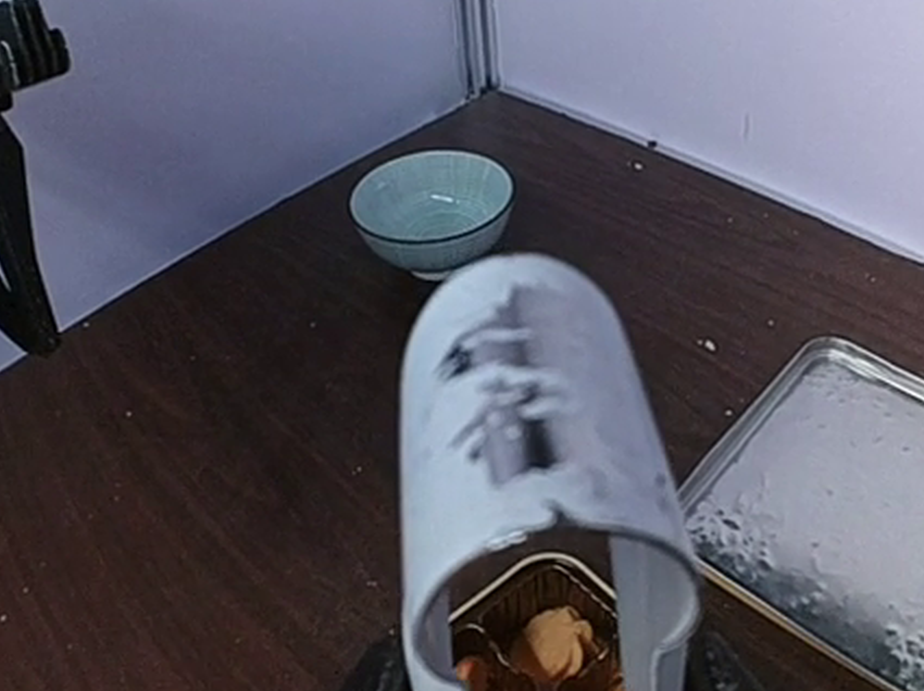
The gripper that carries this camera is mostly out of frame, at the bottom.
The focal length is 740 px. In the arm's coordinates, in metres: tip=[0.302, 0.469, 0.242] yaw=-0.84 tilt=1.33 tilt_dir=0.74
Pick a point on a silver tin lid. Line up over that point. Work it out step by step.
Silver tin lid: at (875, 509)
Spot straight below the gripper: below the image
Offset right in the image ≈ 0.165 m
Offset up in the image ≈ 0.162 m
Image right, in the arm's axes = (cos(yaw), sin(yaw)) = (cos(-0.84), sin(-0.84)) = (0.667, -0.745)
Image up, in the arm's axes = (-sin(yaw), cos(yaw)) = (0.745, 0.667)
Move = offset right × image right + offset up × image up = 0.165 × (0.667, -0.745) + 0.162 × (0.745, 0.667) = (0.231, -0.015) m
Goal = tip + move = (0.302, 0.469) + (0.231, -0.015) = (0.533, 0.454) m
Distance to move = √(0.231² + (-0.015)²) = 0.231 m
Already lined up (within 0.02 m)? 0.231 ≥ 0.02, so no
